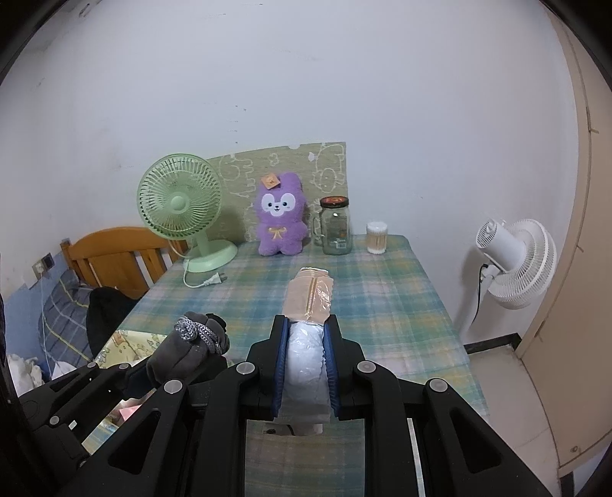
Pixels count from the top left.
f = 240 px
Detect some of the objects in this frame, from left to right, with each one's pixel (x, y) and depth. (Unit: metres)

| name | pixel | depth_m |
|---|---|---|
| wooden chair | [106, 257] | 0.804 |
| green electric fan | [179, 196] | 0.460 |
| purple plush toy | [279, 208] | 0.592 |
| green patterned board | [321, 168] | 0.612 |
| glass jar | [336, 238] | 0.578 |
| cotton swab container | [376, 231] | 0.563 |

